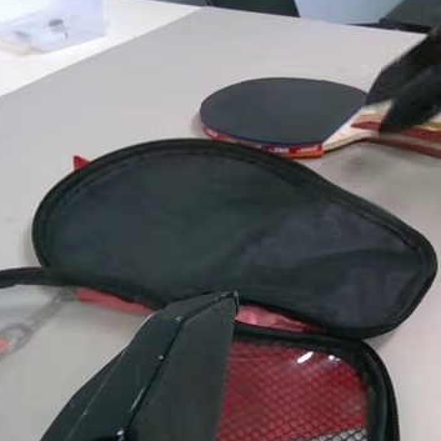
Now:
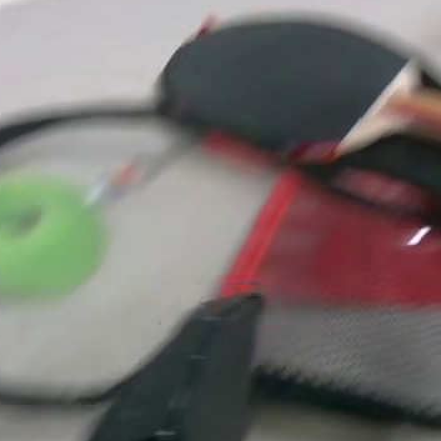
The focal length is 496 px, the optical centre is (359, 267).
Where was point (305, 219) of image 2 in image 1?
hidden
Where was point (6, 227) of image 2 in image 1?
out of view
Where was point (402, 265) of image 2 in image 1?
[287, 398]
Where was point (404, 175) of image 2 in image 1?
[278, 302]
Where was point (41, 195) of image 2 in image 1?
out of view
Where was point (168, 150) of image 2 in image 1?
[39, 312]
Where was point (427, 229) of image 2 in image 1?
[309, 354]
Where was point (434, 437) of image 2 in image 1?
out of view
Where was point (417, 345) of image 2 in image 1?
out of view
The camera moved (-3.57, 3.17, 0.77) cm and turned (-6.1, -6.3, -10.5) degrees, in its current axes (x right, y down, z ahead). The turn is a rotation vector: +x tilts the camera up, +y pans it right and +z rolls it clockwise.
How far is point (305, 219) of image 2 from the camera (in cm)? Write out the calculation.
Match in image 1: hidden, so can't triangulate
Depth by eye ≈ 23.1 cm
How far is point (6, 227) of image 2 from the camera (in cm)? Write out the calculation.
Match in image 1: out of view, so can't triangulate
Depth by eye ≈ 21.6 cm
